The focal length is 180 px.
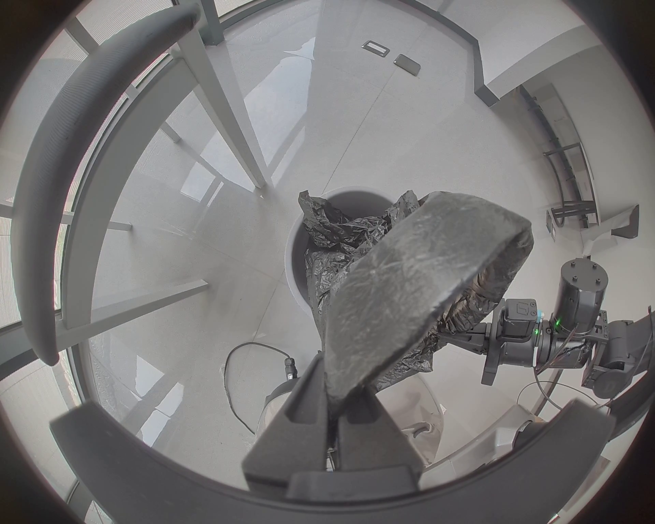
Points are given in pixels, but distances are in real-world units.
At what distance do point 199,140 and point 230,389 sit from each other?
0.820m

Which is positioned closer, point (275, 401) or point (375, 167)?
point (275, 401)

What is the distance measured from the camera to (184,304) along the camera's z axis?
1.437 ft

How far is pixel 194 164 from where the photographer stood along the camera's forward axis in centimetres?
41.7

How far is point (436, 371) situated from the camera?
1.942 ft

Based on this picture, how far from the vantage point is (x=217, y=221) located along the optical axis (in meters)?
0.443

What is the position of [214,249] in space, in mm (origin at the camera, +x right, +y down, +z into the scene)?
(-317, -39, 446)

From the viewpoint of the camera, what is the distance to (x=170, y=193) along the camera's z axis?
0.409m

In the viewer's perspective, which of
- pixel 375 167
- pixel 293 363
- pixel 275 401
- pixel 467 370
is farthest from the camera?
pixel 467 370

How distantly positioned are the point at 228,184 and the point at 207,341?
1.564ft

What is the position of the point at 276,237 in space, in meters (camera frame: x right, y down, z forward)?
(-0.139, -0.069, 0.472)

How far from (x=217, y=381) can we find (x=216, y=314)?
0.249m

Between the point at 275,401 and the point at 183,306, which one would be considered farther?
the point at 183,306

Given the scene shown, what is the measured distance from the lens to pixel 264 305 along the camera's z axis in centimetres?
47.6

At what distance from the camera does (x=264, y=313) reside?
0.477 metres

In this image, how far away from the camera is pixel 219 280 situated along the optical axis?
1.485 ft

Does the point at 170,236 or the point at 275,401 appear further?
the point at 170,236

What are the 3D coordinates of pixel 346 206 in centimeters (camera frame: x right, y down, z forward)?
(3.1, -8.9, 27.2)

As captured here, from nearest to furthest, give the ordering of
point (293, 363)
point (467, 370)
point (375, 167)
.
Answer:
1. point (293, 363)
2. point (375, 167)
3. point (467, 370)

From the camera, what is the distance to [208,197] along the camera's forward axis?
1.423 feet

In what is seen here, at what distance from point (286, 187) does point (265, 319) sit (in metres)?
0.379

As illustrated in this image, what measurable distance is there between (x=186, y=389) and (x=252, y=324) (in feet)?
1.321

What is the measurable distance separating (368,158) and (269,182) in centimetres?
31.2
